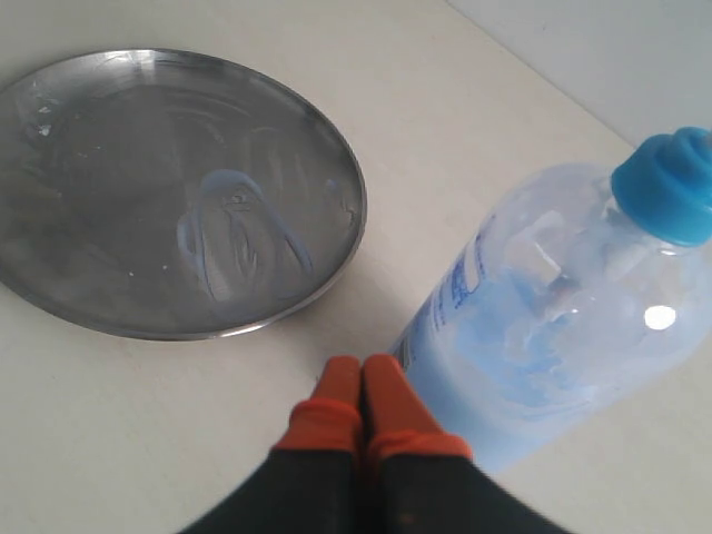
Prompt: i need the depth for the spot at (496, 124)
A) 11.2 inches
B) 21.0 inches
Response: B

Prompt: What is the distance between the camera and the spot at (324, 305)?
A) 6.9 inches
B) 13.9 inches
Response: B

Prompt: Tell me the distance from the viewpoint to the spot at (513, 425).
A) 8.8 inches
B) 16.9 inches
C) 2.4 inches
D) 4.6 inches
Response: A

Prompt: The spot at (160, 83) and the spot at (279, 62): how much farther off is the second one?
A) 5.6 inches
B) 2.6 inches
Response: B

